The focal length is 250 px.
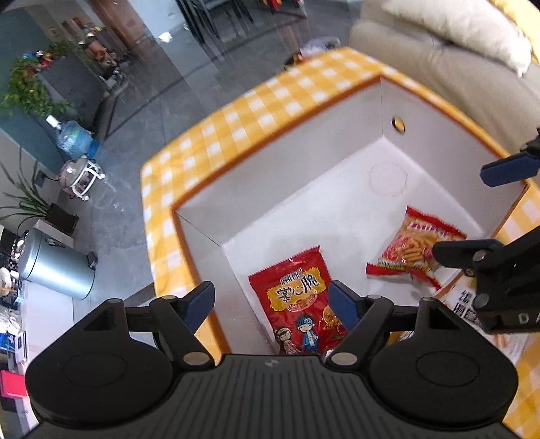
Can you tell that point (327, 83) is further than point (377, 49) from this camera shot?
No

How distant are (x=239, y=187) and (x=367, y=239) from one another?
158 mm

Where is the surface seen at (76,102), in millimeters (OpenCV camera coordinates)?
(-1932, -1227, 1702)

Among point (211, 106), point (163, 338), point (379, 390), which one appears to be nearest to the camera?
point (379, 390)

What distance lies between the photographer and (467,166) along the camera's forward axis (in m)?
0.20

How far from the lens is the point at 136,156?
4.477 ft

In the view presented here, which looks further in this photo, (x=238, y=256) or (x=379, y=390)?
(x=238, y=256)

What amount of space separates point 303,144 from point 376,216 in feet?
0.40

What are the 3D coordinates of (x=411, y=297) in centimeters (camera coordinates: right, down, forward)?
(15.0, 7.6, 23.3)

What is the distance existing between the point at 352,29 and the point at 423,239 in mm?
772

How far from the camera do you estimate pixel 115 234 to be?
1.10m

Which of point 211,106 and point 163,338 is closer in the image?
point 163,338

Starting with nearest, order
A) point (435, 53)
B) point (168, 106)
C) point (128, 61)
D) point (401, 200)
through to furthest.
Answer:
1. point (401, 200)
2. point (435, 53)
3. point (168, 106)
4. point (128, 61)

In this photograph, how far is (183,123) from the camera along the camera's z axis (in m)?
1.33

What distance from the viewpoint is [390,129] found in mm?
300

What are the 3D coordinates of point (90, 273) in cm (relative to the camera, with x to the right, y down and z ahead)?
(-91.0, 24.0, 101.6)

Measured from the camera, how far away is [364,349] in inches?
2.49

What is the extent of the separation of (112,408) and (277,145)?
0.26 m

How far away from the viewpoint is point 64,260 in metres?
0.88

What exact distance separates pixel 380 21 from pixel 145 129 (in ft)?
5.10

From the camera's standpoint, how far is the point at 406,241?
0.706 ft

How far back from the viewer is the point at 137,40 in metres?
3.54

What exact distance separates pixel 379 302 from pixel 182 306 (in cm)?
8.6
